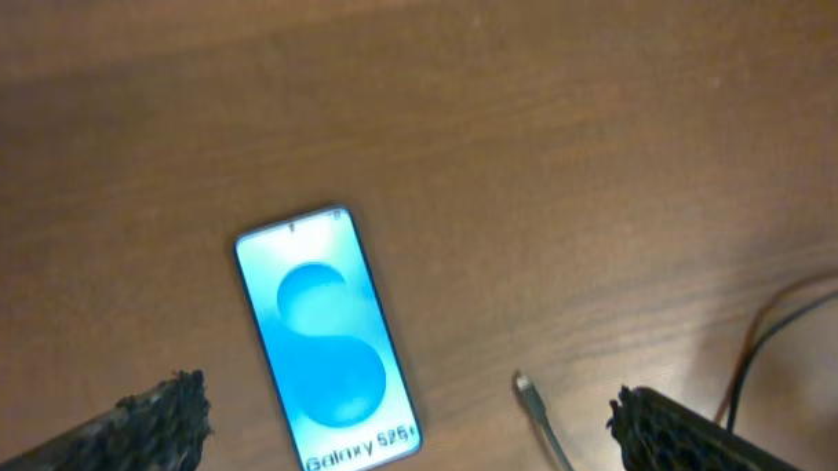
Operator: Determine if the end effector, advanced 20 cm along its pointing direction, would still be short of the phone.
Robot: no
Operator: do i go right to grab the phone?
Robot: no
